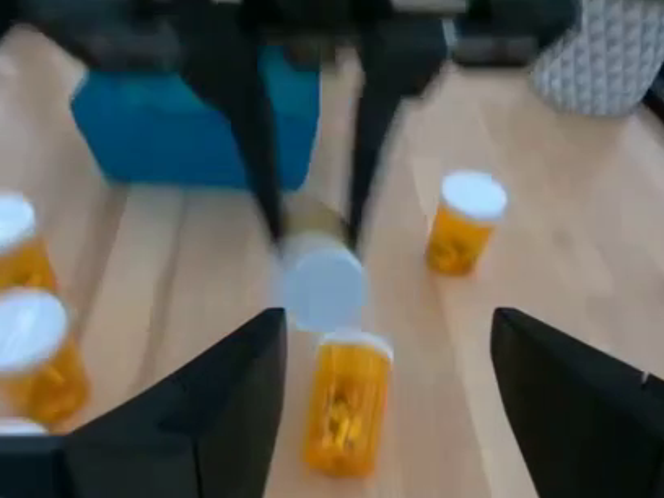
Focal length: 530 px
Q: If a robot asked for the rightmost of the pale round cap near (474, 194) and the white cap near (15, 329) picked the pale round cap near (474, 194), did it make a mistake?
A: No.
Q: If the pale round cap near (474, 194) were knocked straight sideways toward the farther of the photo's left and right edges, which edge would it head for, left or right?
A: Left.
